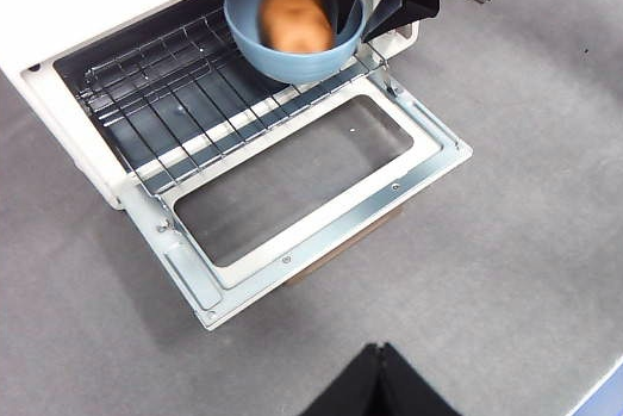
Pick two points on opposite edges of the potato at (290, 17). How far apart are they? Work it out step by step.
Actual size ≈ 5.8 cm
Endpoints: (260, 21), (325, 14)
Apparent size = √((325 − 260)² + (21 − 14)²) = 65 px
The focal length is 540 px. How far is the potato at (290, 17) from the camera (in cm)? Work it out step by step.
Distance = focal length × actual size / apparent size = 540 × 5.8 / 65 = 48.2 cm
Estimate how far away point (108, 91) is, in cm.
54.2
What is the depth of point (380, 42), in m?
0.57
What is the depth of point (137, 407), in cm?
44.8
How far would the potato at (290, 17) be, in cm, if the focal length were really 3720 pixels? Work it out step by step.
Distance = focal length × actual size / apparent size = 3720 × 5.8 / 65 = 331.9 cm
